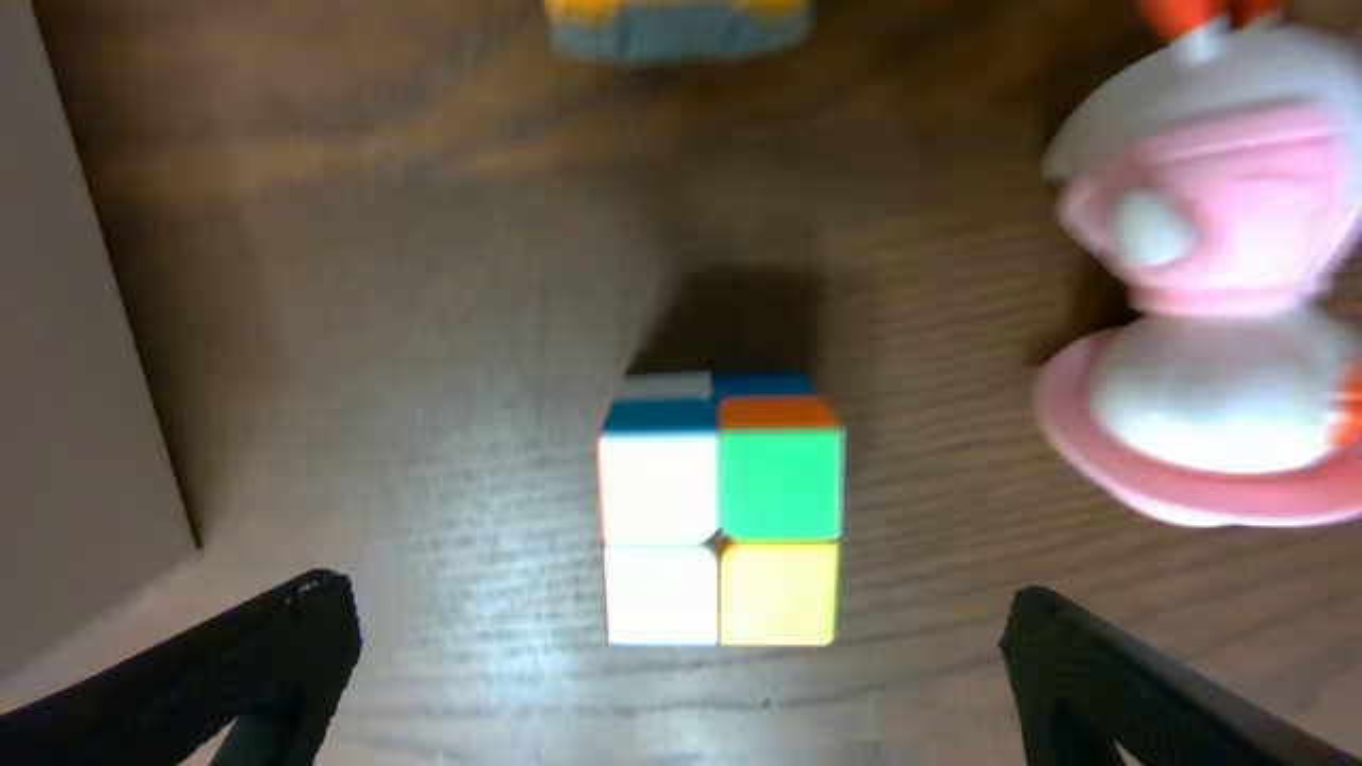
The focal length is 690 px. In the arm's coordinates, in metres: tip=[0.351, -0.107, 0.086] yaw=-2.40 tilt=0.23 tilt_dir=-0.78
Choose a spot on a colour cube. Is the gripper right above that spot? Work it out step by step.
Colour cube: at (720, 443)
Where the gripper would land: (678, 503)
Gap right in the image ≈ 0.009 m
Gap up in the image ≈ 0.012 m
Image right, in the arm's axes = (cos(yaw), sin(yaw)) = (cos(-2.40), sin(-2.40)) = (-0.737, -0.675)
Image up, in the arm's axes = (-sin(yaw), cos(yaw)) = (0.675, -0.737)
Move = gap right × image right + gap up × image up = 0.009 × (-0.737, -0.675) + 0.012 × (0.675, -0.737) = (0.001, -0.015) m
New position = tip + move = (0.351, -0.107) + (0.001, -0.015) = (0.352, -0.122) m
Distance to move = √(0.001² + (-0.015)²) = 0.015 m
Lined up (within 0.02 m)? 0.015 < 0.02, so yes
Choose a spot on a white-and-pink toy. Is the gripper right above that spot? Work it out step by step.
White-and-pink toy: at (1199, 405)
Where the gripper would land: (678, 503)
Gap right in the image ≈ 0.107 m
Gap up in the image ≈ 0.020 m
Image right, in the arm's axes = (cos(yaw), sin(yaw)) = (cos(-2.40), sin(-2.40)) = (-0.737, -0.675)
Image up, in the arm's axes = (-sin(yaw), cos(yaw)) = (0.675, -0.737)
Move = gap right × image right + gap up × image up = 0.107 × (-0.737, -0.675) + 0.020 × (0.675, -0.737) = (-0.065, -0.087) m
New position = tip + move = (0.351, -0.107) + (-0.065, -0.087) = (0.286, -0.194) m
Distance to move = √((-0.065)² + (-0.087)²) = 0.109 m
Lined up (within 0.02 m)? 0.109 ≥ 0.02, so no
